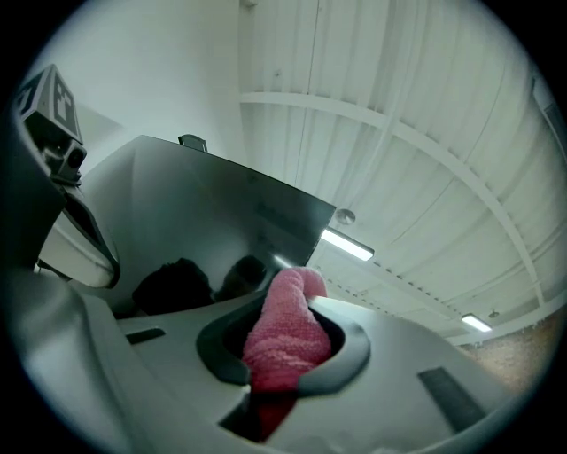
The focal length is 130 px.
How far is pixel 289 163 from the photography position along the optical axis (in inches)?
62.88

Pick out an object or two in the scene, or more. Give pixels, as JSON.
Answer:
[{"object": "screen", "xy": [205, 222]}, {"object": "cloth", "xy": [284, 333]}]

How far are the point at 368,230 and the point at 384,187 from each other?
0.616 meters

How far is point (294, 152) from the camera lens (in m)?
1.454

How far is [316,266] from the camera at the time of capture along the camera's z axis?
2949mm

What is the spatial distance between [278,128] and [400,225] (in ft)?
5.805

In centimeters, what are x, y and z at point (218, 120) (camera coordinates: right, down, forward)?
(-67.7, -107.8, 107.8)

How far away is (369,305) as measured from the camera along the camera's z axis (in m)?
2.866

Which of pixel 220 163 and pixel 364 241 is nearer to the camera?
pixel 220 163

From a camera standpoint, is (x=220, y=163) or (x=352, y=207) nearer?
(x=220, y=163)

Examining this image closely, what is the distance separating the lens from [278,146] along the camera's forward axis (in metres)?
1.510

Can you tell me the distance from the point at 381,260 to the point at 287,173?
1.859m

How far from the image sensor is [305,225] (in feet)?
0.600

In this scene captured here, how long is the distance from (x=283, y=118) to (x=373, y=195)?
127.2cm

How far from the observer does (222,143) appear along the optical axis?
129.0 cm

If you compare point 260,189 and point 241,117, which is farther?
point 241,117

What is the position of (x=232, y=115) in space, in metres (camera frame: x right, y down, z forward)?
(-0.571, -1.205, 1.172)

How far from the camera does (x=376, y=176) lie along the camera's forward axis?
3.628ft
